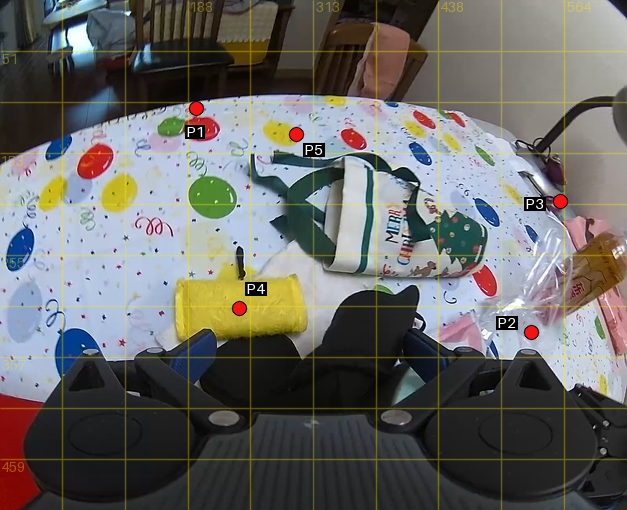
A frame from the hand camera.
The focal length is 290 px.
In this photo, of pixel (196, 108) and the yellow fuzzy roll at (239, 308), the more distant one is pixel (196, 108).
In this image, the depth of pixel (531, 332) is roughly 27.9cm.
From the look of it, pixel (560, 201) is 46.9cm from the camera.
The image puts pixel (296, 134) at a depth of 31.9cm.
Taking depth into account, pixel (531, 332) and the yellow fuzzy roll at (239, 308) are 33.5cm apart.
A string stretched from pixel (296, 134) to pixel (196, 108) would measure 12.7cm.
